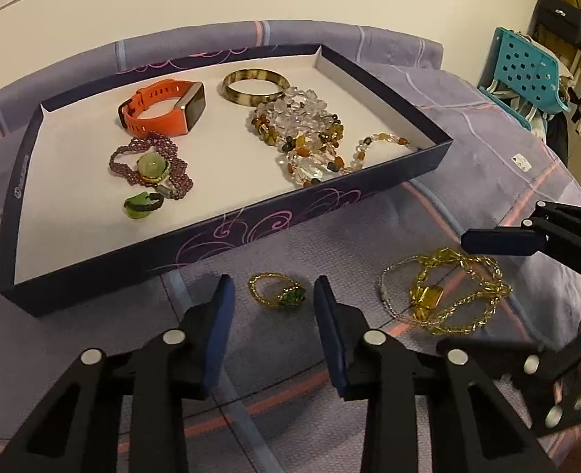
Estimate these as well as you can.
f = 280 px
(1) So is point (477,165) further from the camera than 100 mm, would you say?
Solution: Yes.
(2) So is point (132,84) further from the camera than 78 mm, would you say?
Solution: Yes.
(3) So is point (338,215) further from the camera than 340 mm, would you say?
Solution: No.
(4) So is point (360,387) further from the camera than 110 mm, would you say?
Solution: No.
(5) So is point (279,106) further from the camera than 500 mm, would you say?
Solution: No.
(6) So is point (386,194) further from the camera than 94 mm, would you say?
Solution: Yes.
